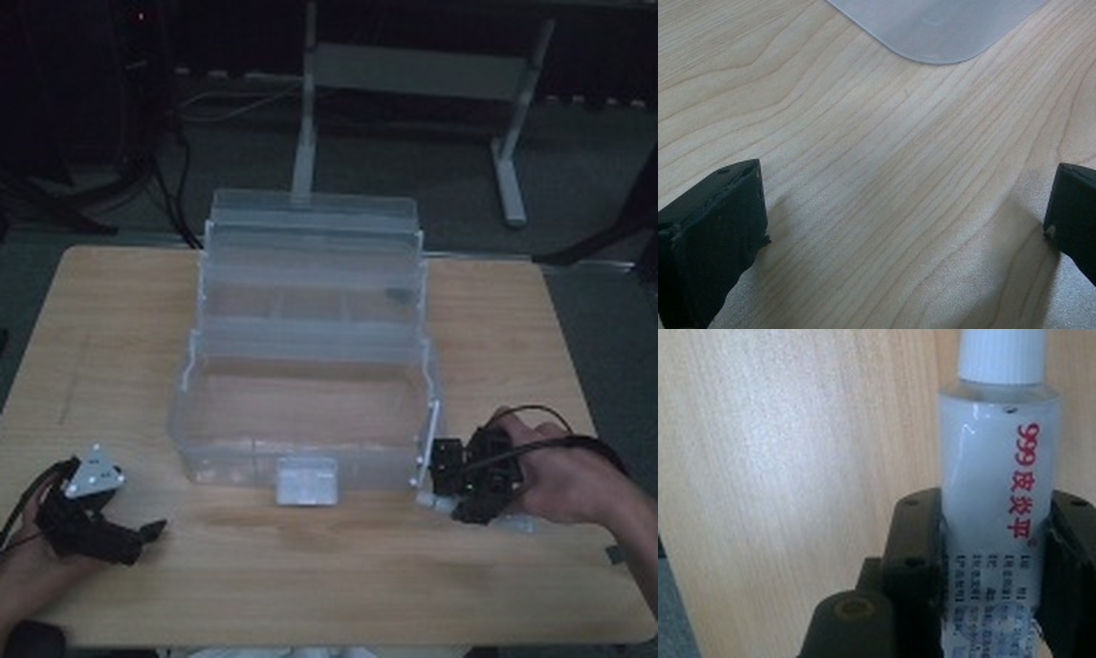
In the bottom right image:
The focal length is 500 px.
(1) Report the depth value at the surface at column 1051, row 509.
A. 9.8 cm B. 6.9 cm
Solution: A
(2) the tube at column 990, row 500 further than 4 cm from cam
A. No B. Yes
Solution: B
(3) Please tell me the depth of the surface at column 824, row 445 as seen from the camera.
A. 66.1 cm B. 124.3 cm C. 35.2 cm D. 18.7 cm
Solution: D
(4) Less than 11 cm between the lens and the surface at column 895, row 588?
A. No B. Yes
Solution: B
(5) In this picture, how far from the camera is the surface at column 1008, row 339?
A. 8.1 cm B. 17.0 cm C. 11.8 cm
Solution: A
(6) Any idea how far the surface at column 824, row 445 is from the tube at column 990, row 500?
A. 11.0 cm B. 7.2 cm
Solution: A
